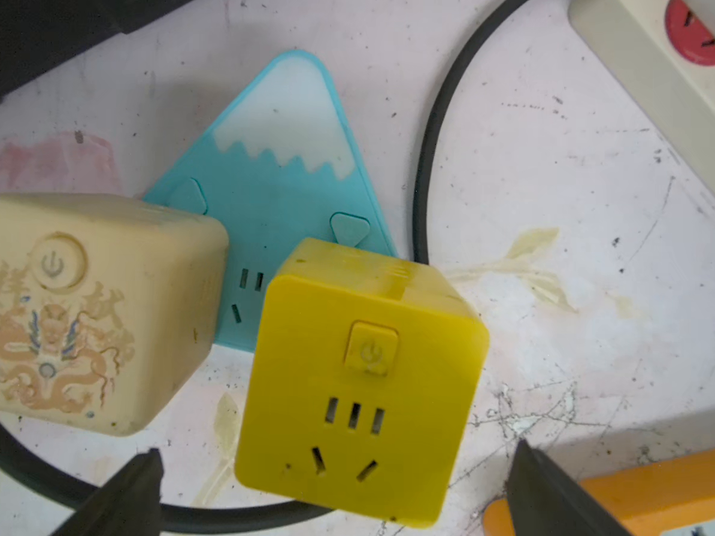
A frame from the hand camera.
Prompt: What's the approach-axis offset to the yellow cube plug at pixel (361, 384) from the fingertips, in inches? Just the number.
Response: 0.7

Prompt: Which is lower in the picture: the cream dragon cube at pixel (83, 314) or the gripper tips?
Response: the gripper tips

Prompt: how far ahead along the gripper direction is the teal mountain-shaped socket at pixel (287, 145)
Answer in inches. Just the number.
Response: 3.8

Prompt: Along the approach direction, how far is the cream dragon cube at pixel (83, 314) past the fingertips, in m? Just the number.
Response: 0.025

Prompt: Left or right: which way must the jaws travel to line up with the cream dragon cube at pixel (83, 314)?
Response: left

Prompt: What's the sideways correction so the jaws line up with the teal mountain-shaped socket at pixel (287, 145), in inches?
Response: left 0.8

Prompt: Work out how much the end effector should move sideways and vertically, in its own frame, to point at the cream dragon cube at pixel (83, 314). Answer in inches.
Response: left 2.6 and up 1.0

